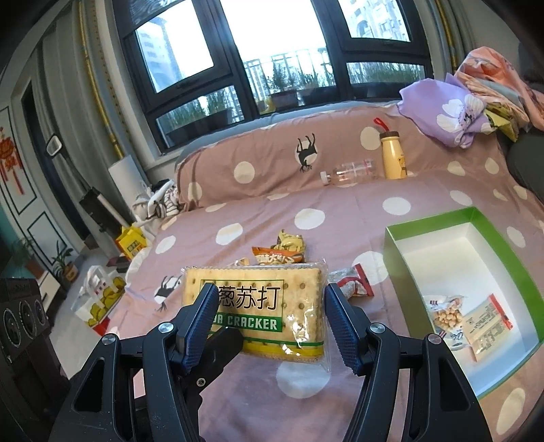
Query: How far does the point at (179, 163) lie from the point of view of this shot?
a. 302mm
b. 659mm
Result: b
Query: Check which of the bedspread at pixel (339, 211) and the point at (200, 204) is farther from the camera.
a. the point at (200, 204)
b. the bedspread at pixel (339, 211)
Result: a
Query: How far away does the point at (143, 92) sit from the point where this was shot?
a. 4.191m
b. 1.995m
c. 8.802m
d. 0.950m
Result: d
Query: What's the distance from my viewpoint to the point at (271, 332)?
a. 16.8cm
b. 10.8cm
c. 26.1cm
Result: b
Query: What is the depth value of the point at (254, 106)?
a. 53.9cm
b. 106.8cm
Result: b
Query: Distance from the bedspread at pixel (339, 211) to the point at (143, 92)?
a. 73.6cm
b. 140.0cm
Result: b
